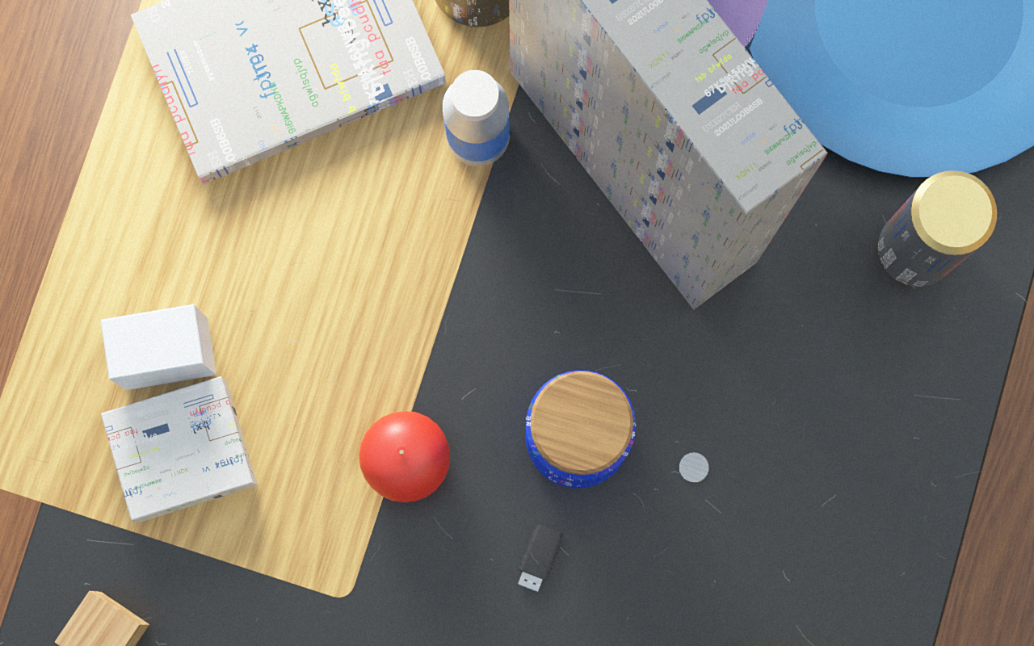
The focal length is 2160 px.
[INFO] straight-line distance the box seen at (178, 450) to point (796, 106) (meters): 0.5
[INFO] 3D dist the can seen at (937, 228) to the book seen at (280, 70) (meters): 0.5
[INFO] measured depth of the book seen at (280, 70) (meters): 1.5
